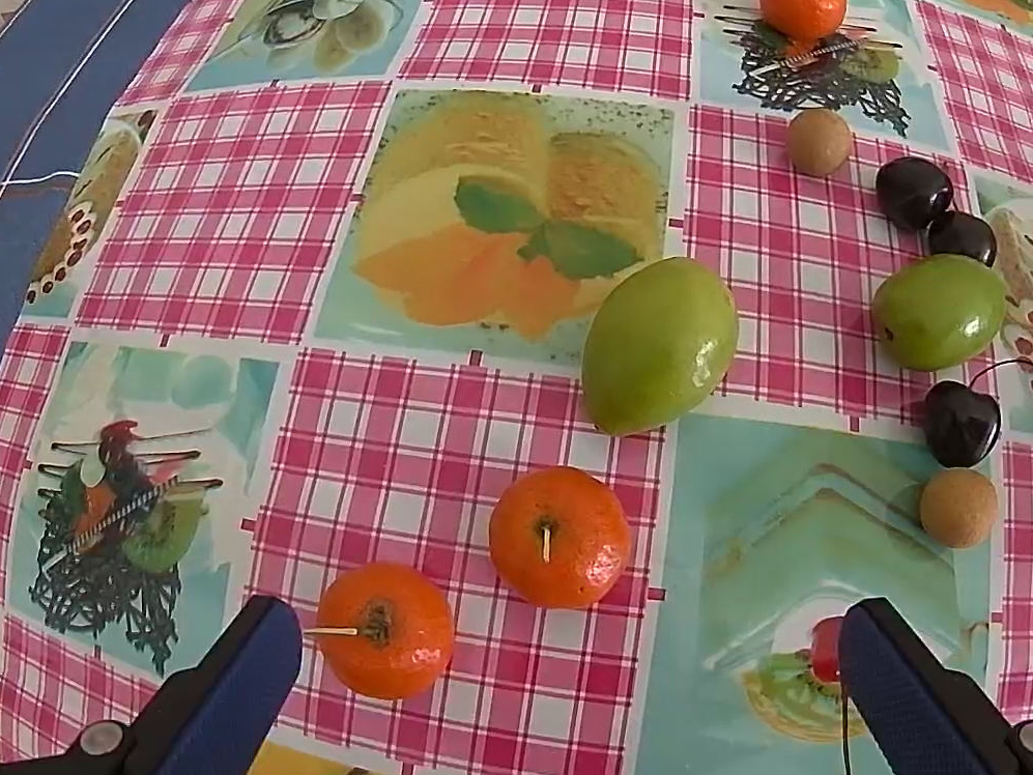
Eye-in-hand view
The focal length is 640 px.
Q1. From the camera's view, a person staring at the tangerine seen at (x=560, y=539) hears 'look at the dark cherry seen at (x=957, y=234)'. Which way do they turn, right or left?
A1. Right.

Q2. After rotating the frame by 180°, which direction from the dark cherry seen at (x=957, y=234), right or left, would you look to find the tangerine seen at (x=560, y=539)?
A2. Right.

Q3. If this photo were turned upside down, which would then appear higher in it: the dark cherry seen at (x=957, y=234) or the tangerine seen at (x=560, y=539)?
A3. The tangerine.

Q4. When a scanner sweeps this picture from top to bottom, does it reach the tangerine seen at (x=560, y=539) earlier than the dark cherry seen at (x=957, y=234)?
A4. No.

